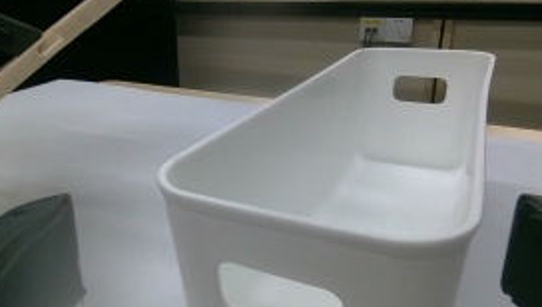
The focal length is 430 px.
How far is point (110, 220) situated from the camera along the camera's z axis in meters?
0.298

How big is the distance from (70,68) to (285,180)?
1662 mm

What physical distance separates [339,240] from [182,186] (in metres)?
0.069

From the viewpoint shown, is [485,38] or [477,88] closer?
[477,88]

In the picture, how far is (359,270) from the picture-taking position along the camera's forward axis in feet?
0.374

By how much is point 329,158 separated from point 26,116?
41.5 cm

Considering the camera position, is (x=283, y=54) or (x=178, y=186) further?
(x=283, y=54)

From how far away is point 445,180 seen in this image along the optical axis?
1.144 ft

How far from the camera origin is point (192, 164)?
161mm

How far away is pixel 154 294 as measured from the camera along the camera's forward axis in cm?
22.7

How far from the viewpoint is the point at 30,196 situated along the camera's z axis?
33.4cm

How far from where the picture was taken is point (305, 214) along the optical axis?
29.2cm

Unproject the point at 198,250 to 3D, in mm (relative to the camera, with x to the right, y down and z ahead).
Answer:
(-24, 31, 137)

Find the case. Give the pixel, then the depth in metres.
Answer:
(34, 50), 0.264 metres

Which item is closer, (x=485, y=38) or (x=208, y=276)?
(x=208, y=276)

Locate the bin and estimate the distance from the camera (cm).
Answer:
[345,210], 31.0 cm

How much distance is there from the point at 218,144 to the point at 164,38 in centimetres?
142.0

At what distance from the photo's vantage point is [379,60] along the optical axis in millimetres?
359

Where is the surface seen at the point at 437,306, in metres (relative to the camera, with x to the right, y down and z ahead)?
(0.044, 0.041, 0.114)
